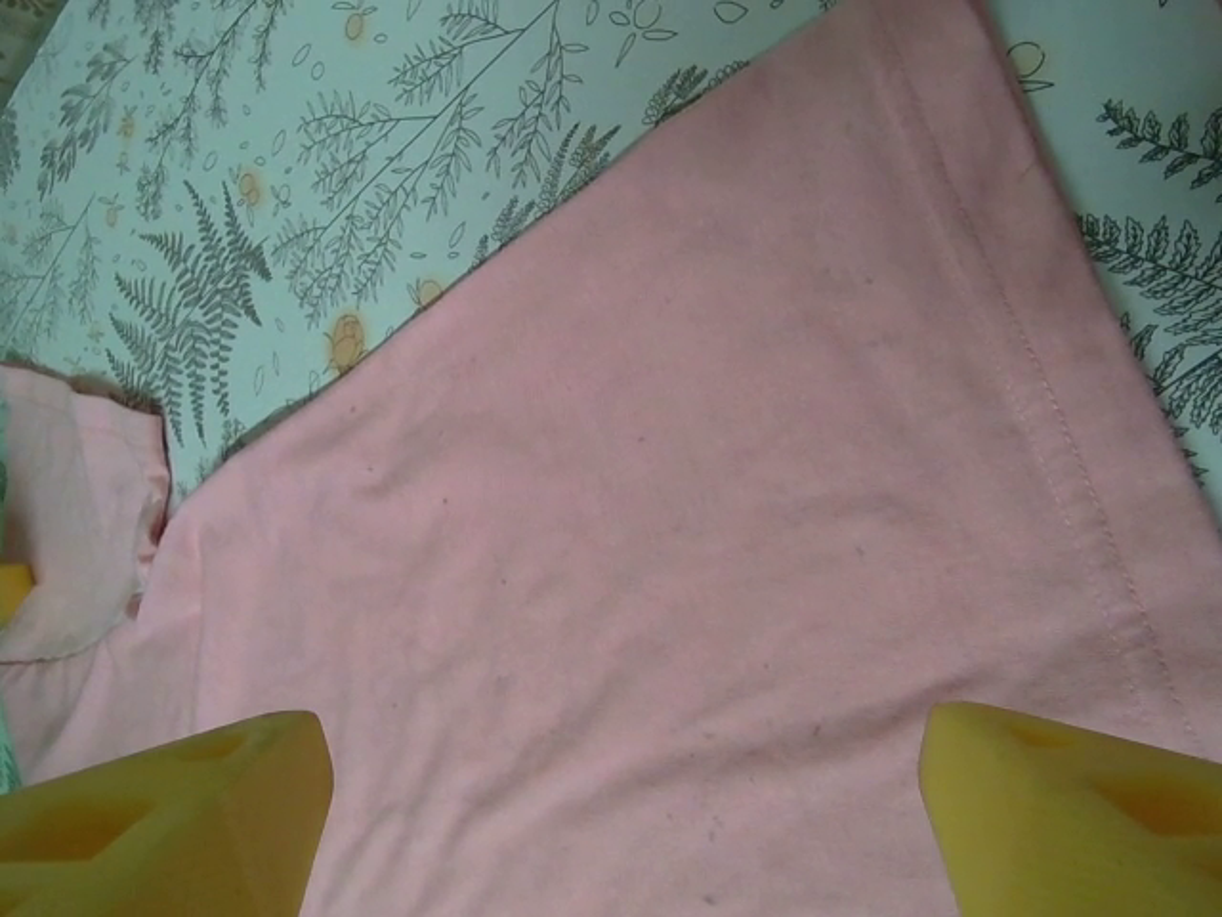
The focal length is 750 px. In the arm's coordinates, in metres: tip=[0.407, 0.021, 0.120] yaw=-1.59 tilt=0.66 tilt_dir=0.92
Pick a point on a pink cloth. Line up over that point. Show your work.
Pink cloth: at (783, 453)
Spot straight below the gripper: (852, 575)
Offset right in the picture: about -0.017 m
Offset up in the picture: about 0.030 m
Picture right, in the arm's axes = (cos(yaw), sin(yaw)) = (cos(-1.59), sin(-1.59)) = (-0.019, -1.000)
Picture up, in the arm's axes = (-sin(yaw), cos(yaw)) = (1.000, -0.019)
Move = offset right * picture right + offset up * picture up = -0.017 * (-0.019, -1.000) + 0.030 * (1.000, -0.019) = (0.030, 0.016) m
Target = tip + move = (0.407, 0.021) + (0.030, 0.016) = (0.437, 0.037) m
Distance to move = sqrt(0.030^2 + 0.016^2) = 0.034 m
Already lined up (within 0.02 m)? 0.034 >= 0.02, so no
